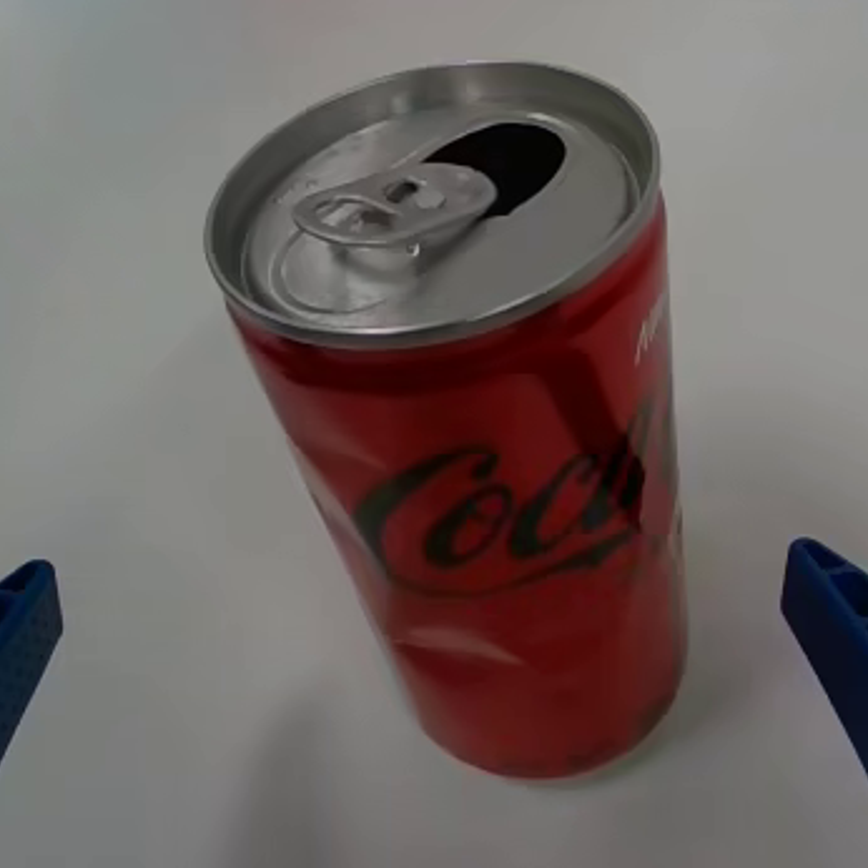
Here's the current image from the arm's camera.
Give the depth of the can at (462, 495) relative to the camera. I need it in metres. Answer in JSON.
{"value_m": 0.110}
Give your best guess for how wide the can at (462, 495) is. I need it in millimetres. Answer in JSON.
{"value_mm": 49}
